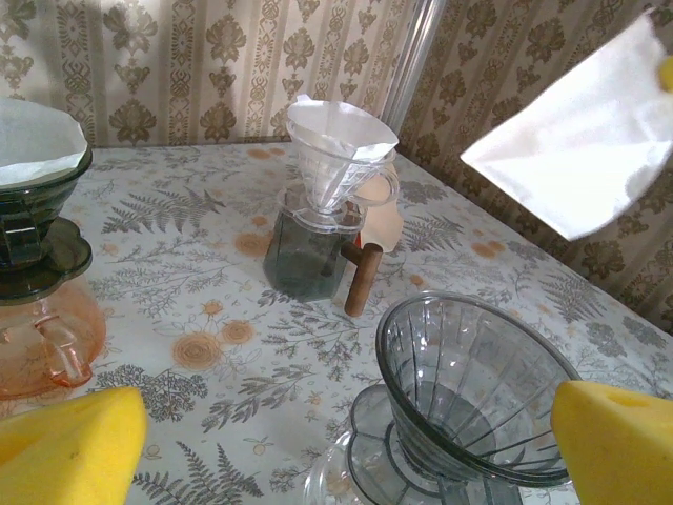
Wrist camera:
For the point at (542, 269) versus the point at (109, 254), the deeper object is the point at (542, 269).
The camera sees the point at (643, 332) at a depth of 58.2 cm.
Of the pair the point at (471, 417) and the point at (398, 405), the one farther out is the point at (471, 417).
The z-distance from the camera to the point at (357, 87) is 87.2 cm.
